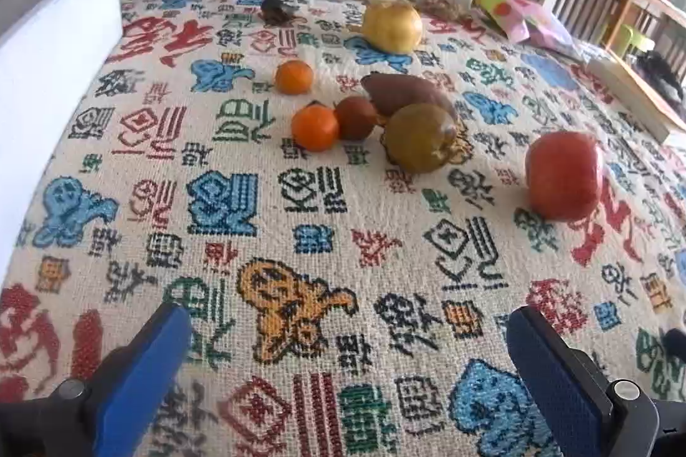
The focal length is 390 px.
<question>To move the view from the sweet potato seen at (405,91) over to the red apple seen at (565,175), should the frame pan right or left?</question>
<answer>right</answer>
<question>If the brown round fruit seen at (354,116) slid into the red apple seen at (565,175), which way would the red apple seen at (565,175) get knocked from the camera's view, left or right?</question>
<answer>right</answer>
